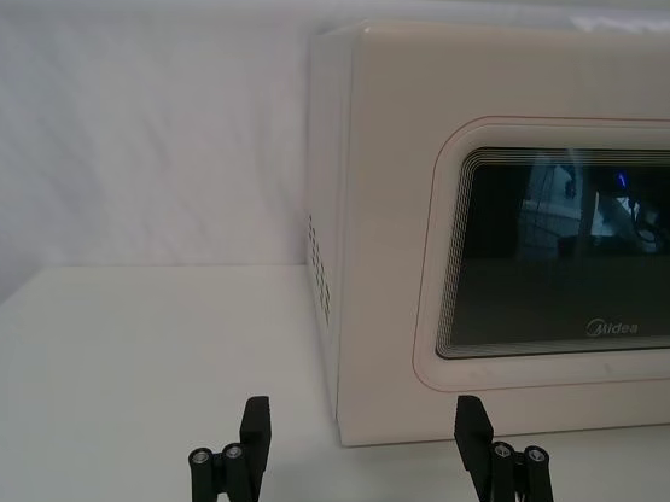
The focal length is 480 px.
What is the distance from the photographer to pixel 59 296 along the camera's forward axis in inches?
18.43

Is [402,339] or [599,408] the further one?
[599,408]

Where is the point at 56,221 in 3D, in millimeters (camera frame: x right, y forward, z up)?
(-300, 512, 32)

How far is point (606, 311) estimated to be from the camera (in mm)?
279

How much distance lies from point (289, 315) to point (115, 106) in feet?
0.886

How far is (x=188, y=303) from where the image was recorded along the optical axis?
46.6 centimetres

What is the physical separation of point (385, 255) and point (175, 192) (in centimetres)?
34.8

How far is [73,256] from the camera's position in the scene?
0.530 metres

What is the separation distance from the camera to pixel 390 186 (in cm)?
22.2

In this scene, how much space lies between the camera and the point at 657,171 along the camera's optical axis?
0.802ft

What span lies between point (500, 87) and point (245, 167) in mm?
349

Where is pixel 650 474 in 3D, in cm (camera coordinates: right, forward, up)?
(18.6, 28.0, -13.2)

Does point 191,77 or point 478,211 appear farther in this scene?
point 191,77

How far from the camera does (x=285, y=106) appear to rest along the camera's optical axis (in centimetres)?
49.4

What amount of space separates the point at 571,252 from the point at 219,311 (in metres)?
0.313

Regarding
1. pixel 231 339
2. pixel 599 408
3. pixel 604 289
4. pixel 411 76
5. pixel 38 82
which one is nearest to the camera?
pixel 411 76

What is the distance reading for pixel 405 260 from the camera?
9.41 inches

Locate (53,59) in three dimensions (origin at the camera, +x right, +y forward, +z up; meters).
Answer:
(-0.267, 0.449, 0.182)

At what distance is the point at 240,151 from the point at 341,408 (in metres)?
0.320

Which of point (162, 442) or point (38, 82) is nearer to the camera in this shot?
point (162, 442)

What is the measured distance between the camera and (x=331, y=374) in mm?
303

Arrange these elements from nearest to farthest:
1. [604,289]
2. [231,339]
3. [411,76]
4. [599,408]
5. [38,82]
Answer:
[411,76] < [604,289] < [599,408] < [231,339] < [38,82]

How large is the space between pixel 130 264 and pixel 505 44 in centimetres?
46.8
